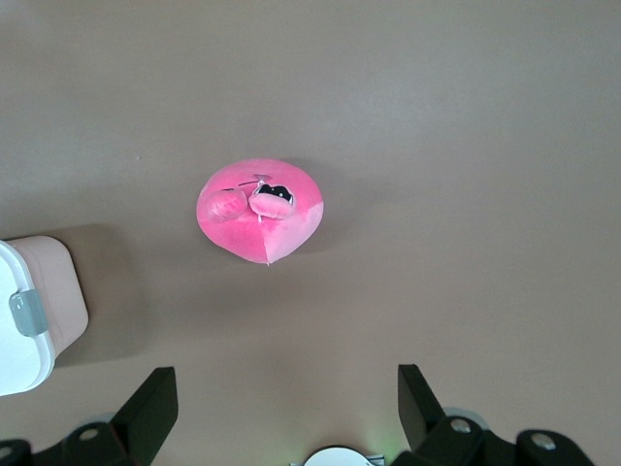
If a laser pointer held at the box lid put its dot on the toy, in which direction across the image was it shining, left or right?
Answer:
right
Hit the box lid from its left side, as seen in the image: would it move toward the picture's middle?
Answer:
yes
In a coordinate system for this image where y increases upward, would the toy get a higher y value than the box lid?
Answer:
yes
